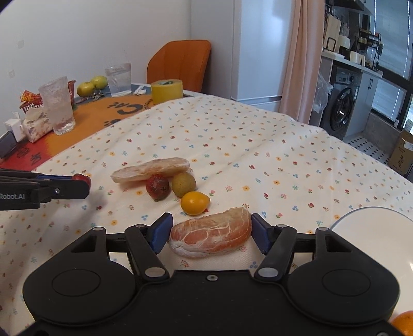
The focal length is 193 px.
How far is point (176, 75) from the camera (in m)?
1.012
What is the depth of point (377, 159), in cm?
157.8
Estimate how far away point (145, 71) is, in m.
1.087
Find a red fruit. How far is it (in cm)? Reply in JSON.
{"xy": [157, 186], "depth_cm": 19.7}
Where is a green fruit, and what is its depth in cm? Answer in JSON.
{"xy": [183, 184], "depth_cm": 20.1}
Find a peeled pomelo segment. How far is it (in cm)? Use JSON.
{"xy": [210, 234], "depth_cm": 12.4}
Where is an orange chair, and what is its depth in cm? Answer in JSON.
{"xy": [180, 62], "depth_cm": 97.9}
